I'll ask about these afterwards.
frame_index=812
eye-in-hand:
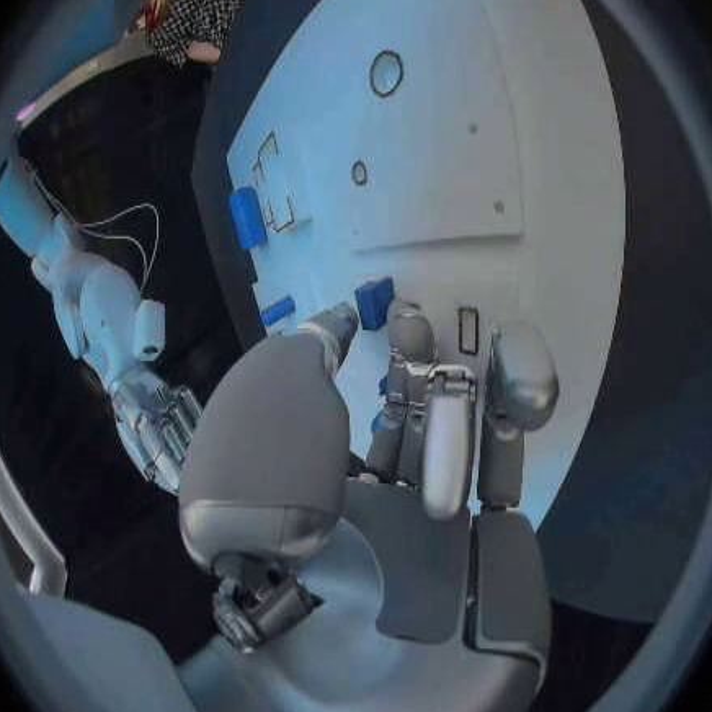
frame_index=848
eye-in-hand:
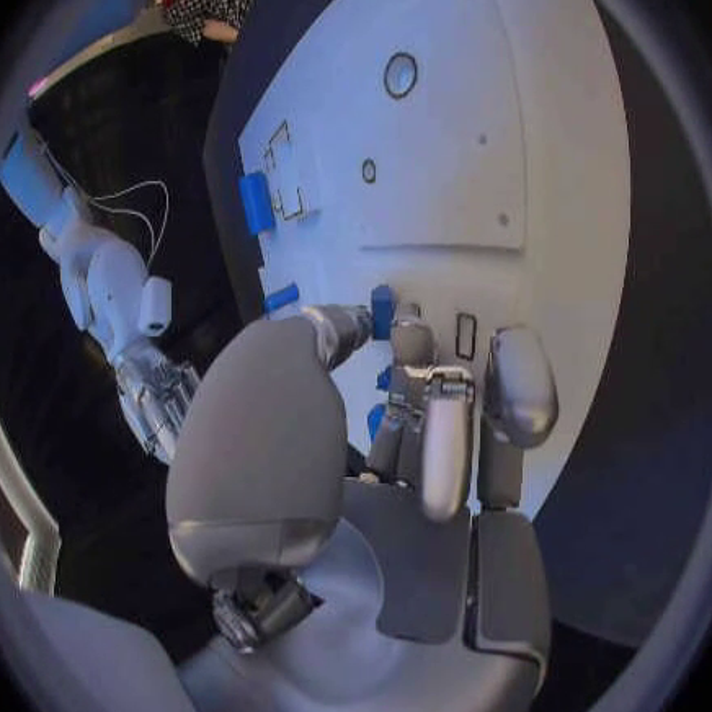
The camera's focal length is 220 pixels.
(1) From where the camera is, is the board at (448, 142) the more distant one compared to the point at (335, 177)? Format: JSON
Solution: {"answer": false}
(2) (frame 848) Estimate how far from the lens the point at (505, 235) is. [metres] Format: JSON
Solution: {"answer_m": 0.083}
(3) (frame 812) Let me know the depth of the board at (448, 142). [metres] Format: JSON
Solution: {"answer_m": 0.081}
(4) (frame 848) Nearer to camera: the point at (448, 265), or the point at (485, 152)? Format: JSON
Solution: {"answer": "point at (485, 152)"}
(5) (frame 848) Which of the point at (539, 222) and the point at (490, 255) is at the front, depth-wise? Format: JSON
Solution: {"answer": "point at (539, 222)"}
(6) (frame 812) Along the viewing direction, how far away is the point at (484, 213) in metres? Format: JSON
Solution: {"answer_m": 0.085}
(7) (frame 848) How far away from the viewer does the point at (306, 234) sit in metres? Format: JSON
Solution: {"answer_m": 0.205}
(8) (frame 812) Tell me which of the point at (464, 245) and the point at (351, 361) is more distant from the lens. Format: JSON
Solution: {"answer": "point at (351, 361)"}
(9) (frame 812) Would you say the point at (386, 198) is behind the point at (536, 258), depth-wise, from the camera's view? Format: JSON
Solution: {"answer": true}
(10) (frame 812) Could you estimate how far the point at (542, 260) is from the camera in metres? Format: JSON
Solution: {"answer_m": 0.078}
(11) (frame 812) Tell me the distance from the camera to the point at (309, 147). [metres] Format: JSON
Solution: {"answer_m": 0.143}
